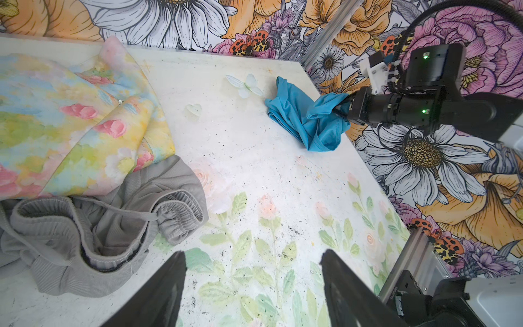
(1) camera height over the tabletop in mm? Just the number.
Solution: 332
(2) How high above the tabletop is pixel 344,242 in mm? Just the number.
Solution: 0
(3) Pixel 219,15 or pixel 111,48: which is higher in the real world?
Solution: pixel 219,15
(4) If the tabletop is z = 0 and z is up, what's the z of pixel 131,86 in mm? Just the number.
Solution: 28
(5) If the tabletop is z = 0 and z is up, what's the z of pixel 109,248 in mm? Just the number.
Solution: 37
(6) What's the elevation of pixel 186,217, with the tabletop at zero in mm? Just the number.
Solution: 41
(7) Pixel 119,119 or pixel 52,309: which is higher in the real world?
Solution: pixel 119,119
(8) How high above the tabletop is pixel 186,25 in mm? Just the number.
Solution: 45
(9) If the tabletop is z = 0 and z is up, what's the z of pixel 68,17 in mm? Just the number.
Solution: 24
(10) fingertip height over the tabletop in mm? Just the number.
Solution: 236
